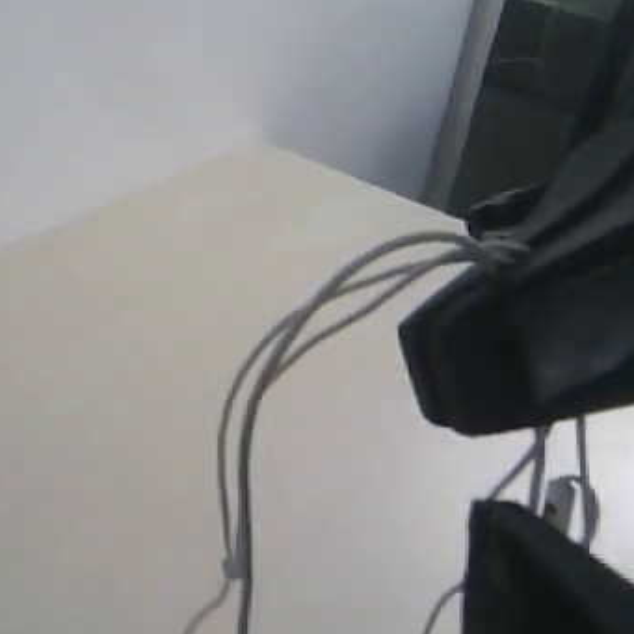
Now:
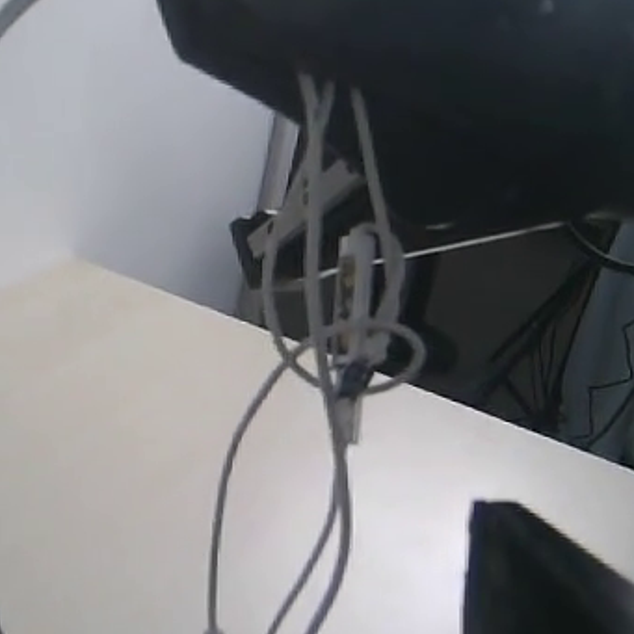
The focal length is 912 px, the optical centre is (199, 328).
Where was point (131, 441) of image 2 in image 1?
[314, 329]
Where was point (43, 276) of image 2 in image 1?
[227, 158]
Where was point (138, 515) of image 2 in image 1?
[321, 402]
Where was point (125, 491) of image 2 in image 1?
[308, 378]
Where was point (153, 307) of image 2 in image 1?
[338, 192]
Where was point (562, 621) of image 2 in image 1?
on the gripper
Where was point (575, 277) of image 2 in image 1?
out of view
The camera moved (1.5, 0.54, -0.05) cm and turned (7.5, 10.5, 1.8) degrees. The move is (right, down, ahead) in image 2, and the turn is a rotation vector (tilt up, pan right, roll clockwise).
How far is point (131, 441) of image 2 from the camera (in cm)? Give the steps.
In image 1: (314, 329)
Lens distortion: small
With the camera's turn undone = (314, 329) rotated by (-7.5, -10.5, -1.8) degrees = (148, 448)
Disparity in x = 148 − 131 = 17 px
Pixels from centre = 148 − 199 = -51 px
Depth = (focal length × move right − pixels from centre × move ahead) ÷ disparity = (912 × 1.5 − (-51) × (-0.05)) ÷ 17 = (1368 − 2.55) ÷ 17 = 1365.45 ÷ 17 = 80.3 cm
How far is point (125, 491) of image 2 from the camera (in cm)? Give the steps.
In image 1: (308, 378)
Lens distortion: small
With the camera's turn undone = (308, 378) rotated by (-7.5, -10.5, -1.8) degrees = (144, 498)
Disparity in x = 144 − 125 = 19 px
Pixels from centre = 144 − 199 = -55 px
Depth = (focal length × move right − pixels from centre × move ahead) ÷ disparity = (912 × 1.5 − (-55) × (-0.05)) ÷ 19 = (1368 − 2.75) ÷ 19 = 1365.25 ÷ 19 = 71.9 cm
